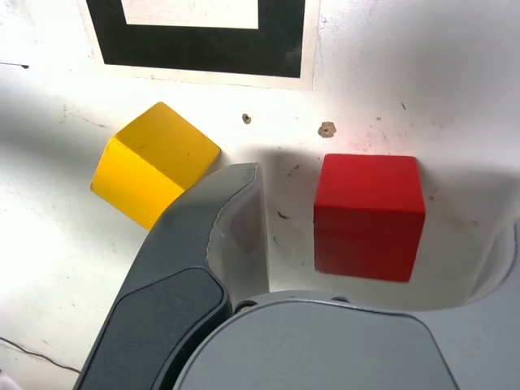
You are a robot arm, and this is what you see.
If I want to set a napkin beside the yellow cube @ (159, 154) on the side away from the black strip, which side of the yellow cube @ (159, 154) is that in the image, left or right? left
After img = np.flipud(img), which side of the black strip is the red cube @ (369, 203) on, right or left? right
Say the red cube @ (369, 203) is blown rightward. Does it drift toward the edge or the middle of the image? the edge
